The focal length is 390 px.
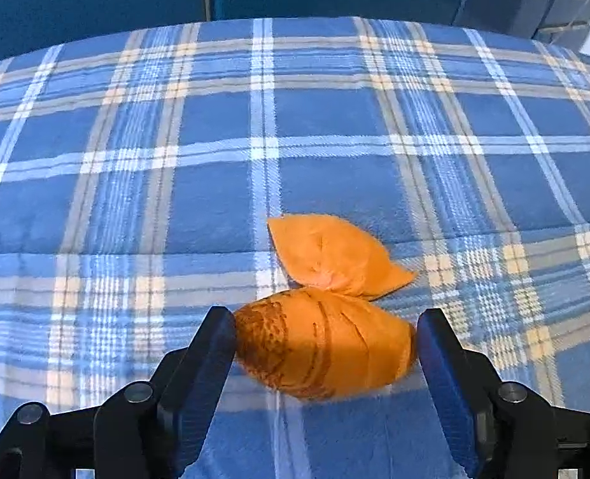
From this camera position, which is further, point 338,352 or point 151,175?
point 151,175

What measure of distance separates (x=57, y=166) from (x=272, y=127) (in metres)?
0.112

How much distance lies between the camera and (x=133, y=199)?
16.2 cm

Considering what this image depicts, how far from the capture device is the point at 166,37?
0.722 ft

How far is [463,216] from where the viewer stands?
16.3 cm

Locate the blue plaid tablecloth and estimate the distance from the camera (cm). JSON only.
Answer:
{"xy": [116, 193], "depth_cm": 16.4}

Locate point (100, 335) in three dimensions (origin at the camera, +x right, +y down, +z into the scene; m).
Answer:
(-0.074, 0.037, 0.134)

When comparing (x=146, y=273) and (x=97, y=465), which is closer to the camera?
(x=97, y=465)

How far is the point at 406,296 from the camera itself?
14.5 cm

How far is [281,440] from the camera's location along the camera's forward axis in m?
0.119

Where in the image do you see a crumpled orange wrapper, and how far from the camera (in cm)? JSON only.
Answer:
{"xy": [323, 352], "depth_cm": 11.0}

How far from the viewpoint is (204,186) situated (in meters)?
0.166

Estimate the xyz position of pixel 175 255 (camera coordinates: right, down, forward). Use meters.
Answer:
(-0.047, 0.007, 0.150)

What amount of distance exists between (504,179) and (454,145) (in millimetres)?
31

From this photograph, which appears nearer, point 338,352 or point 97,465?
point 97,465

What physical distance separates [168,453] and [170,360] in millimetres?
28

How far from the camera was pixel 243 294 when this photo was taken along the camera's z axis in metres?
0.144

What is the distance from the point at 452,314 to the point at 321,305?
0.059 meters

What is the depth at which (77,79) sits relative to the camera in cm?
20.2
